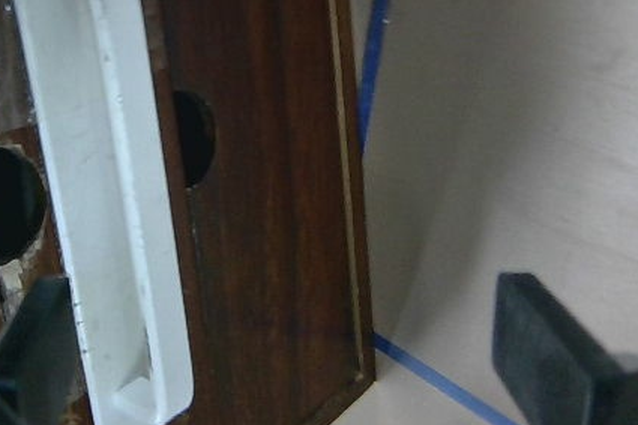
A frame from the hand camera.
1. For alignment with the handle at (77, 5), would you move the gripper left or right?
Left.
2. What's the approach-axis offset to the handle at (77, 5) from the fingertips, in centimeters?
7.3 cm.
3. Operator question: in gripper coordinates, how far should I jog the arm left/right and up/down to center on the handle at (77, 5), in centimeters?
6.1 cm to the left, 5.9 cm up.
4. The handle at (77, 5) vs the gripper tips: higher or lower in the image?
Higher.
